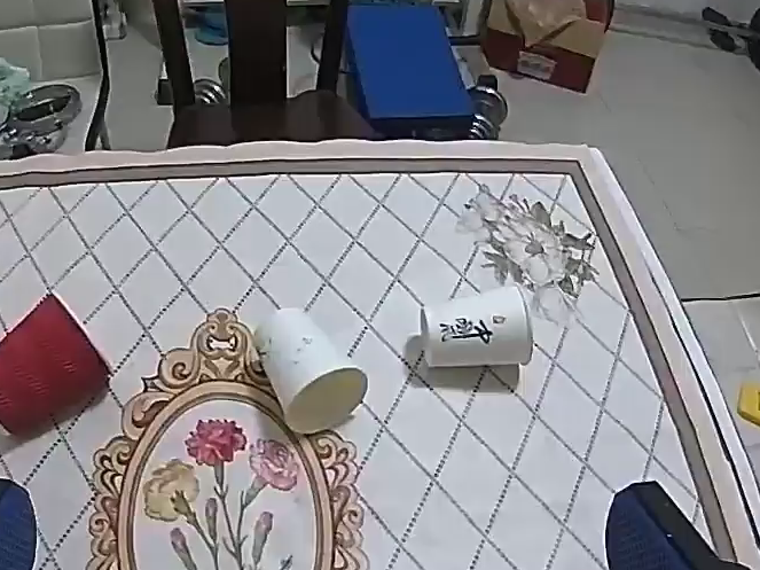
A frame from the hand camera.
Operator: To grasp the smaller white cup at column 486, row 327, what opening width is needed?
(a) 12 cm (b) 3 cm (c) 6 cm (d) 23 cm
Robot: c
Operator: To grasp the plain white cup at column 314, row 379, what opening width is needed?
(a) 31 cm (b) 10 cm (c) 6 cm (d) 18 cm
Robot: c
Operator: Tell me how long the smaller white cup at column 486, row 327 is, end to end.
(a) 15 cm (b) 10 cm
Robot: b
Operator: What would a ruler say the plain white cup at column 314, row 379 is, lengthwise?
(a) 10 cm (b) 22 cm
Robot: a
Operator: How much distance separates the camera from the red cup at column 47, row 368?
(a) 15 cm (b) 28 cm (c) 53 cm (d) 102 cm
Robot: c
